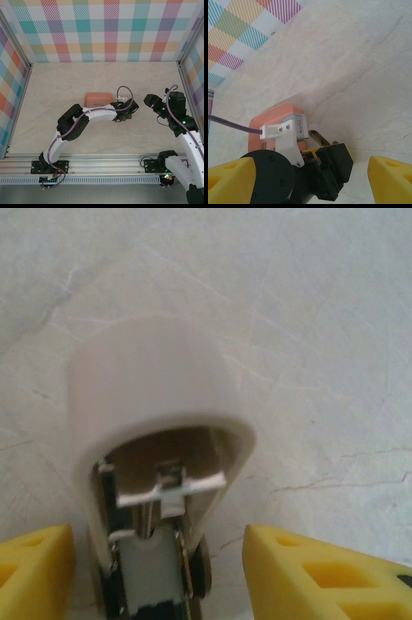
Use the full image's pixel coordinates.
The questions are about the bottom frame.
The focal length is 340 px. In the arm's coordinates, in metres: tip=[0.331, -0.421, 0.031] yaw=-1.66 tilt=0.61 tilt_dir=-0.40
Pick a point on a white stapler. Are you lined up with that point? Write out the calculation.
White stapler: pixel (153, 397)
Going straight down, the gripper lands at: (159, 542)
Offset right in the image ≈ -0.014 m
Offset up in the image ≈ 0.030 m
Image right, in the arm's axes = (cos(yaw), sin(yaw)) = (cos(-1.66), sin(-1.66)) = (-0.089, -0.996)
Image up, in the arm's axes = (-sin(yaw), cos(yaw)) = (0.996, -0.089)
Move = offset right × image right + offset up × image up = -0.014 × (-0.089, -0.996) + 0.030 × (0.996, -0.089) = (0.031, 0.011) m
New position = tip + move = (0.331, -0.421) + (0.031, 0.011) = (0.362, -0.410) m
Distance to move = √(0.031² + 0.011²) = 0.033 m
Lined up (within 0.02 m)? 0.033 ≥ 0.02, so no
